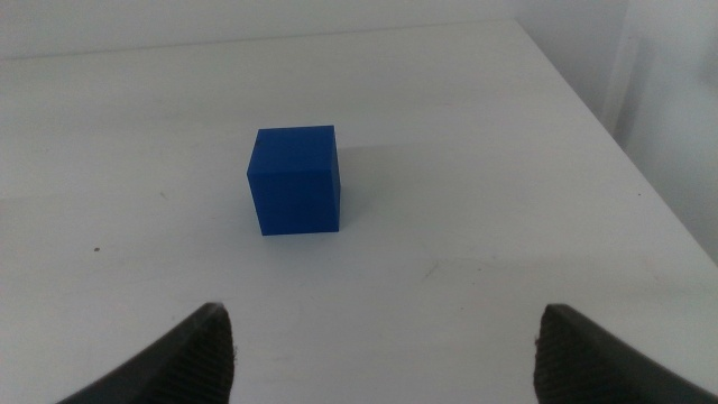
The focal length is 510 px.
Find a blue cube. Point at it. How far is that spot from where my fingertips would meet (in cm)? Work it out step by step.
Where the fingertips would meet: at (382, 341), depth ≈ 11.9 cm
Blue cube: at (293, 172), depth ≈ 30.0 cm
Ahead = object depth - fingertip depth = 30.0 - 11.9 = 18.1 cm
Right of the fingertips ≈ -4.2 cm
Down from the fingertips ≈ -5.1 cm
Total distance = √(ahead² + right² + down²) = √(18.1² + (-4.2)² + (-5.1)²) = 19.3 cm
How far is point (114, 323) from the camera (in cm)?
28.4
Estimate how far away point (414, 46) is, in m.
0.562
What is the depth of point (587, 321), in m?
0.105
